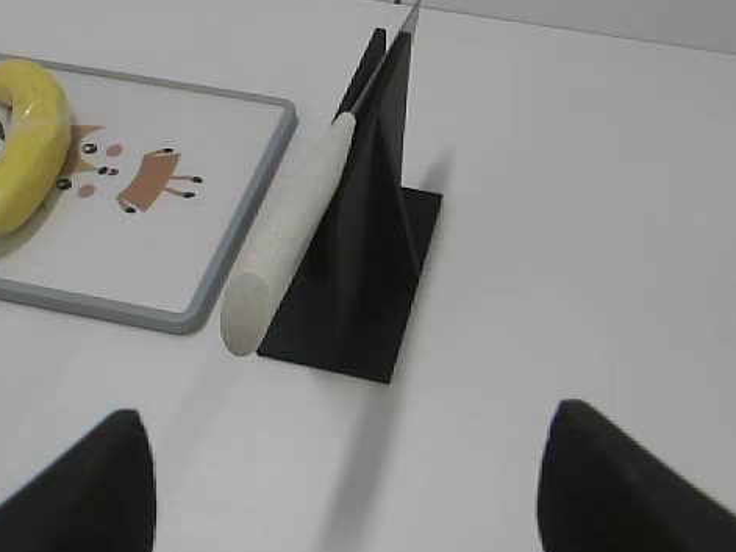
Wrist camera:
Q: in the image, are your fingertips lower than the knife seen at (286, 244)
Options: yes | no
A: yes
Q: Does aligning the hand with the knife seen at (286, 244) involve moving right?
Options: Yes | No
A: No
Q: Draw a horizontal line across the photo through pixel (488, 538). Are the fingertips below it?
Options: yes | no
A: no
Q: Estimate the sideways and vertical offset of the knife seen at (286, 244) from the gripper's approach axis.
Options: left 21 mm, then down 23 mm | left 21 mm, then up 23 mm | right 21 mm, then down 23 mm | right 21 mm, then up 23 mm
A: left 21 mm, then down 23 mm
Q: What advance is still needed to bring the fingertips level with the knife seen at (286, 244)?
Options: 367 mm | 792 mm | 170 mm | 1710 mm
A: 170 mm
